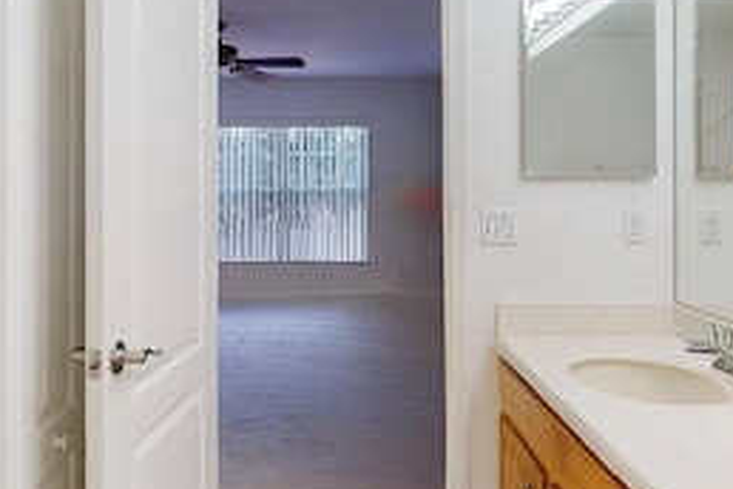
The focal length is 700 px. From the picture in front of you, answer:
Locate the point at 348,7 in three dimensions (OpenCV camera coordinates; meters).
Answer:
(-0.14, -1.67, 4.73)

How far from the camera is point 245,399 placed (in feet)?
14.5

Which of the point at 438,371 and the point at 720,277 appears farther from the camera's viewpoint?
the point at 438,371

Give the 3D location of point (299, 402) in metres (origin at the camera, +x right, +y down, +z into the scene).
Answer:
(-0.43, 0.93, 4.37)

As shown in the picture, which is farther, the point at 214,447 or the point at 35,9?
the point at 214,447

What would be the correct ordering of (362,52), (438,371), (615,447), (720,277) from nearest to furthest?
(615,447)
(720,277)
(438,371)
(362,52)

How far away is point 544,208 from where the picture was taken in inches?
84.8

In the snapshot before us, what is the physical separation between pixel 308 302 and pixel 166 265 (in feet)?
21.1

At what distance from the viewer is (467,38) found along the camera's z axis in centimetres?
209

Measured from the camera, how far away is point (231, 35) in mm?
5567

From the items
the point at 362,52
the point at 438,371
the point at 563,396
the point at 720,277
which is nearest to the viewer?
the point at 563,396

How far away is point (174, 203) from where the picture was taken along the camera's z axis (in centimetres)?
166

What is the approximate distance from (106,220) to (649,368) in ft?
4.60

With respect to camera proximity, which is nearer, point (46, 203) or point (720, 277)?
point (46, 203)

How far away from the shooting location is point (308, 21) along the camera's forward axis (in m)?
5.12

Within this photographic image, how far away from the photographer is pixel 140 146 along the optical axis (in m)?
1.45

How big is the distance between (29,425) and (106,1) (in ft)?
2.61

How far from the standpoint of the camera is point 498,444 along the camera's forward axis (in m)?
2.20

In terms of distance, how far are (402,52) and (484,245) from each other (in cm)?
462

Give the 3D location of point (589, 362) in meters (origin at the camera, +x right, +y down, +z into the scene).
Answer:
(0.58, 0.30, 1.90)

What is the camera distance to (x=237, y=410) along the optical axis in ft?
13.7

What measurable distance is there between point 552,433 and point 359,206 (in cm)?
681

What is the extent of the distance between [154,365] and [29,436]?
0.30 meters
